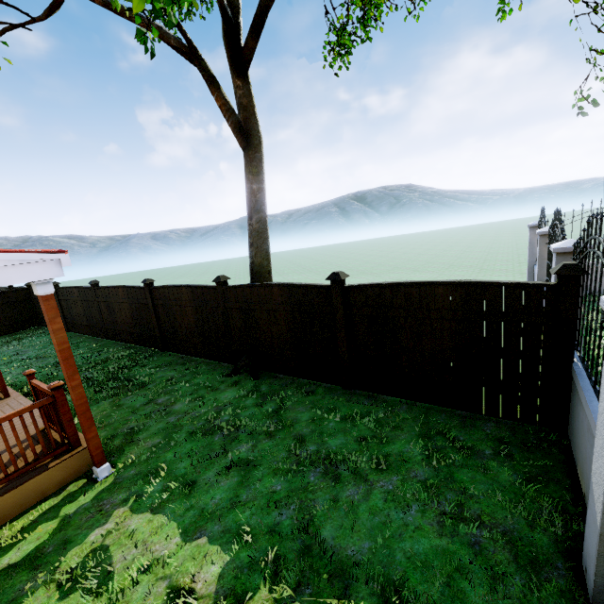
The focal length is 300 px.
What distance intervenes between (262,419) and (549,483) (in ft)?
12.7

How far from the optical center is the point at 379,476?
371 centimetres

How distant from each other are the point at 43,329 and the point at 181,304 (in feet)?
36.5

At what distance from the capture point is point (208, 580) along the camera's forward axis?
2.80 meters

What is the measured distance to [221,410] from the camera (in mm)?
5621

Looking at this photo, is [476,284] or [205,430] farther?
[205,430]

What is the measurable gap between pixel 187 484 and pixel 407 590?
279cm

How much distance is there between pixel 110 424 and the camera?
5.62 metres

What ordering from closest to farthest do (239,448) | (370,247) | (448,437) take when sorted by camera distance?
1. (448,437)
2. (239,448)
3. (370,247)

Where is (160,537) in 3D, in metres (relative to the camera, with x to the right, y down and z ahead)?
(-1.53, 2.56, 3.29)

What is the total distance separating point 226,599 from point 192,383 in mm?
4655

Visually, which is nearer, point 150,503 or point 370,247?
point 150,503

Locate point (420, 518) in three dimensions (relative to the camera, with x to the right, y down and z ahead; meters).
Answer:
(1.23, 2.24, 3.12)

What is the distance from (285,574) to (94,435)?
3.19 metres

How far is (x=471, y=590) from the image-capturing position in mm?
2482

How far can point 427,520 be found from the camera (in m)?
3.10

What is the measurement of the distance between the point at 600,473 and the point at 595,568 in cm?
76

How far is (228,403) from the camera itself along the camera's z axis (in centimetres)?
581

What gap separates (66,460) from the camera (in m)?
4.25

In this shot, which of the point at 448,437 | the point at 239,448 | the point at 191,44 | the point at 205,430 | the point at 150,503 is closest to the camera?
the point at 150,503

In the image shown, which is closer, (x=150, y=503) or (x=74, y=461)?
(x=150, y=503)

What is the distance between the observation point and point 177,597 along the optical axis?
270cm

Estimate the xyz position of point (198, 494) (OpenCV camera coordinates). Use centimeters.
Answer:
(-129, 241, 378)
